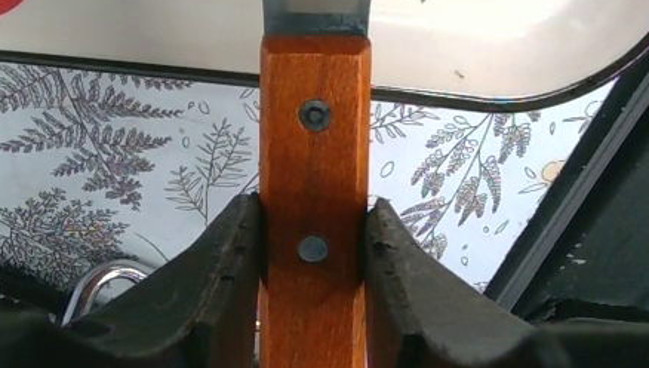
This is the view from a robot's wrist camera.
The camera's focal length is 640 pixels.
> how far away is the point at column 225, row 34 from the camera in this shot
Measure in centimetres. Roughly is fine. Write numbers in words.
Eighteen centimetres.
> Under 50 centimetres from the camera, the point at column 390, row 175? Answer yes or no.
Yes.
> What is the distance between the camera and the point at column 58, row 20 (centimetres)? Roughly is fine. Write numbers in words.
Seventeen centimetres.
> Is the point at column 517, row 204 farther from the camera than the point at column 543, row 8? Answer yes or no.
Yes.
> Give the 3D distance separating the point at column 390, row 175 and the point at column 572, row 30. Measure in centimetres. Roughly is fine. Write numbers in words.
Eight centimetres.
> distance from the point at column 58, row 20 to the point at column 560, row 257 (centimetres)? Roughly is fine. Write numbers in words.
Twenty-one centimetres.
